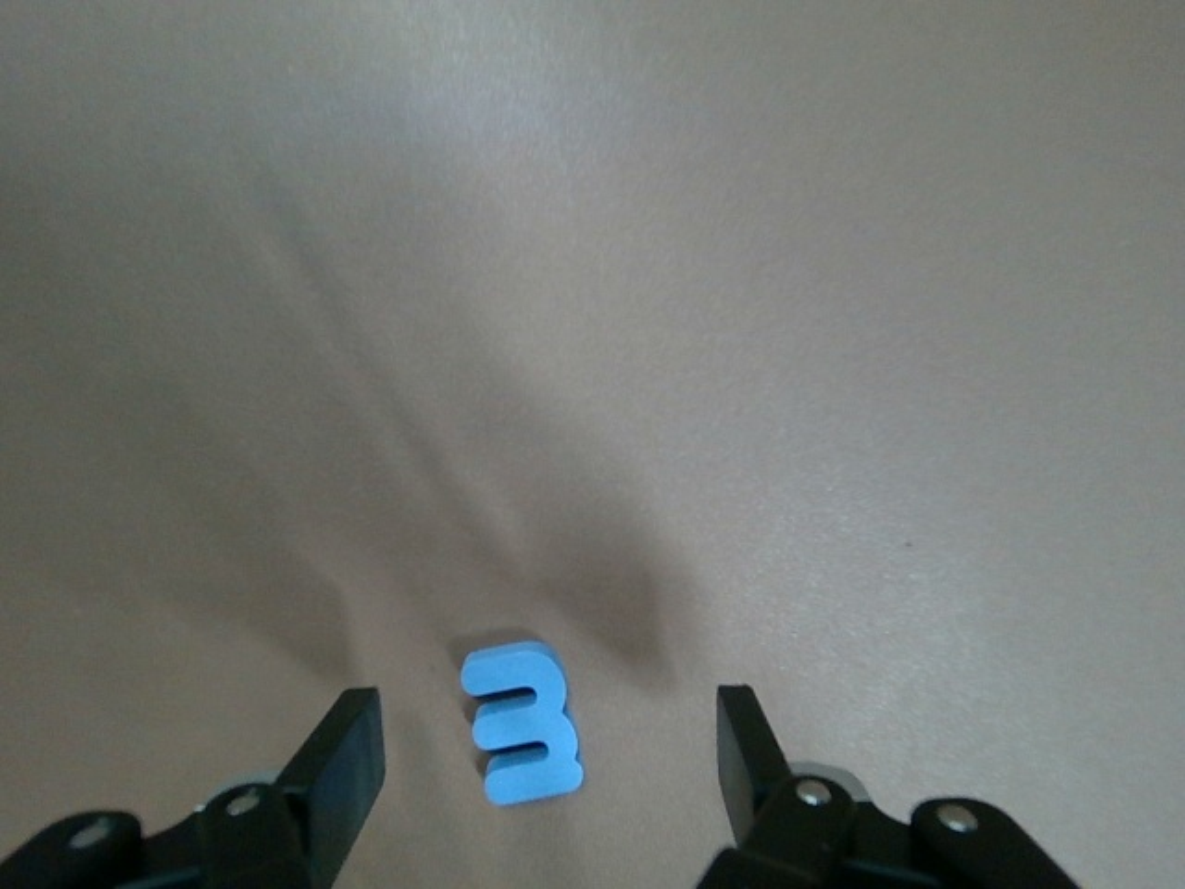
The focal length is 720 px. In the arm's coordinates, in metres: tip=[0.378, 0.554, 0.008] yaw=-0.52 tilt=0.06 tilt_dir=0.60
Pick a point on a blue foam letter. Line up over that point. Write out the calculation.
Blue foam letter: at (521, 721)
Spot straight below the gripper: (550, 695)
Offset right in the picture ≈ -0.008 m
Offset up in the picture ≈ -0.007 m
Picture right, in the arm's axes = (cos(yaw), sin(yaw)) = (cos(-0.52), sin(-0.52)) = (0.868, -0.497)
Picture up, in the arm's axes = (-sin(yaw), cos(yaw)) = (0.497, 0.868)
Move = offset right · picture right + offset up · picture up = -0.008 · (0.868, -0.497) + (-0.007) · (0.497, 0.868) = (-0.010, -0.002) m
Target = tip + move = (0.378, 0.554) + (-0.010, -0.002) = (0.368, 0.552) m
Length of the move = √((-0.010)² + (-0.002)²) = 0.010 m
Lined up before the move (within 0.02 m)? 0.010 < 0.02, so yes
